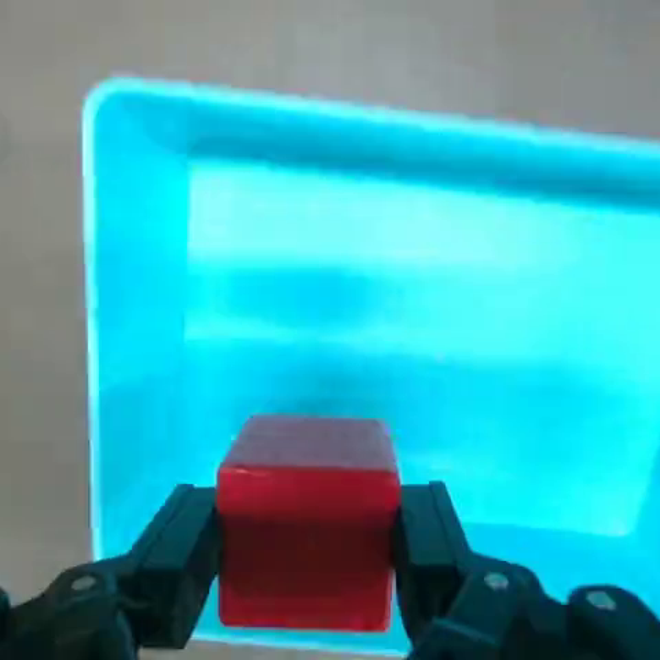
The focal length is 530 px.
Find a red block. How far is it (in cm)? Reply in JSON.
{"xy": [308, 519], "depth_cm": 12.5}
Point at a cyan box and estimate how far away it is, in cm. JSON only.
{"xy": [135, 274], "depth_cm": 23.7}
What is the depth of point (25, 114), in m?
0.276
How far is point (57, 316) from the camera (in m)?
0.308
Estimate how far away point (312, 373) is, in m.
0.318
